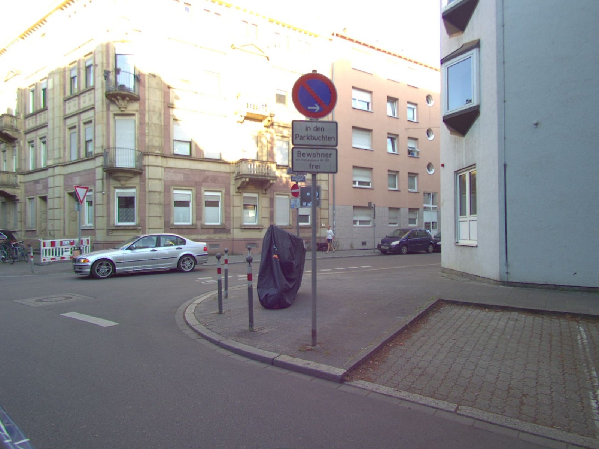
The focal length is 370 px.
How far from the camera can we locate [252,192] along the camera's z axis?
847 inches

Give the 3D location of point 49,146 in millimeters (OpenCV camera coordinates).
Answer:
(-14587, -4461, 21344)

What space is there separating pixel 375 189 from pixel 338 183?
3.42 meters

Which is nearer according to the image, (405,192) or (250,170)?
(250,170)

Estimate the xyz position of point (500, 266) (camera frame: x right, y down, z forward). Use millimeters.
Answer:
(4677, 956, 8846)

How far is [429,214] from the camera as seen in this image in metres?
30.7

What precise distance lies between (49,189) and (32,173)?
2.87 m

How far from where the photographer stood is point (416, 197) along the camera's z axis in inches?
1169

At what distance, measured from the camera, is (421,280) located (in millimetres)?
10023

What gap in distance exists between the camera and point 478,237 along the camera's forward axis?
1012 centimetres

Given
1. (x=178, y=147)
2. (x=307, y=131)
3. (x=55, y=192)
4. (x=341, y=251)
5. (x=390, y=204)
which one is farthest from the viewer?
(x=390, y=204)

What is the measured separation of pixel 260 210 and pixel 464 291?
1503 centimetres

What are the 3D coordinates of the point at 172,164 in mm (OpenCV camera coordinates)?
(-6572, -3041, 19143)

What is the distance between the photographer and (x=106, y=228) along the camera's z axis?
59.5ft

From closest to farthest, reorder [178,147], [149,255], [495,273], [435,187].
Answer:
[495,273]
[149,255]
[178,147]
[435,187]

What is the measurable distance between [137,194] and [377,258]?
43.6 feet

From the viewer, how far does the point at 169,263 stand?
1271cm

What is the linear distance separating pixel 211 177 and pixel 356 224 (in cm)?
1107

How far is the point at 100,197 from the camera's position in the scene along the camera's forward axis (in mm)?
18179

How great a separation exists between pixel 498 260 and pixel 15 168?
29.1 metres

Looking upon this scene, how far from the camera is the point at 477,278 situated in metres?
9.92

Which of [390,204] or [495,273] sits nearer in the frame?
[495,273]
